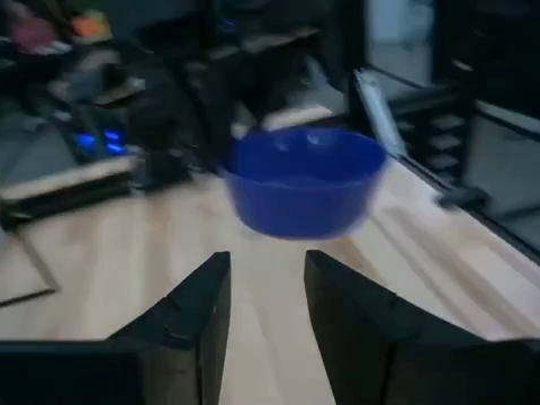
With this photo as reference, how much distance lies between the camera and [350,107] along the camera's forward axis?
678mm

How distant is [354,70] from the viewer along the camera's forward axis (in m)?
0.629

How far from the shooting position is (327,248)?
17.50 inches

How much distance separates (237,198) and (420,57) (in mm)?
3809

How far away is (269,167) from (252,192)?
6.6cm

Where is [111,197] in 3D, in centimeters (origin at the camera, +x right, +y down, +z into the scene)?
(-29.0, -0.9, 64.4)

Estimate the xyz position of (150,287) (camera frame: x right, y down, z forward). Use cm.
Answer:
(-14.7, 10.4, 43.4)

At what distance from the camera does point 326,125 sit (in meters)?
0.697

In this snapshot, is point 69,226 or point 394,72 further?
point 394,72

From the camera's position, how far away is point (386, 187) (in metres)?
0.533

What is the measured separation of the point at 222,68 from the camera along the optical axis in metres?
0.235

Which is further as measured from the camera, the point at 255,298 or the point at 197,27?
the point at 255,298

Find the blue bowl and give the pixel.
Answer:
(303,180)

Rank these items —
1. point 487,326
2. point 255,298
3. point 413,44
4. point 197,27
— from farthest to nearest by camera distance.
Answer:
1. point 413,44
2. point 255,298
3. point 487,326
4. point 197,27

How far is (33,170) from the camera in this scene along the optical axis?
281.8 centimetres

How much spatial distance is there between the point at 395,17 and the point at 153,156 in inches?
151.40

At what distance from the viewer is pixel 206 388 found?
6.7 cm

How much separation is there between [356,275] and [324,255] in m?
0.016
